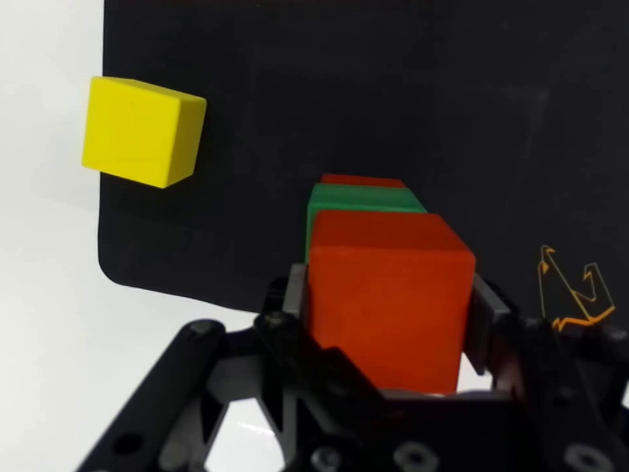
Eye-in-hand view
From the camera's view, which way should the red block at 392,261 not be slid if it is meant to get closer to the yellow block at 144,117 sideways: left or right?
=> right
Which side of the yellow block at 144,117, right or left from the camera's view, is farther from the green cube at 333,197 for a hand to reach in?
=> left
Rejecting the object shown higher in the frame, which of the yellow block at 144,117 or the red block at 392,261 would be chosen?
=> the red block
